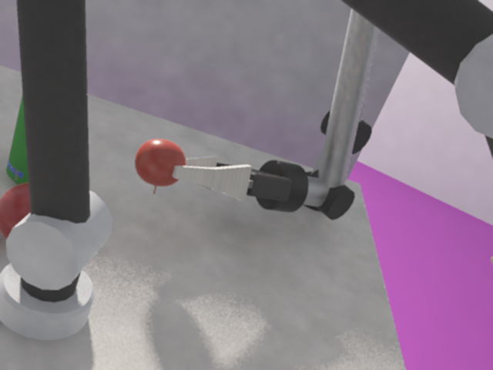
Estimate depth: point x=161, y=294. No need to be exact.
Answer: about 80 cm
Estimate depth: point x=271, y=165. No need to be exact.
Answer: about 95 cm
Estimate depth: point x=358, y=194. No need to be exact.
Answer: about 120 cm
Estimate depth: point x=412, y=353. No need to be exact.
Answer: about 230 cm
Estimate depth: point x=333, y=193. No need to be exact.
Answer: about 99 cm
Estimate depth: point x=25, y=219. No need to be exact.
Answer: about 64 cm
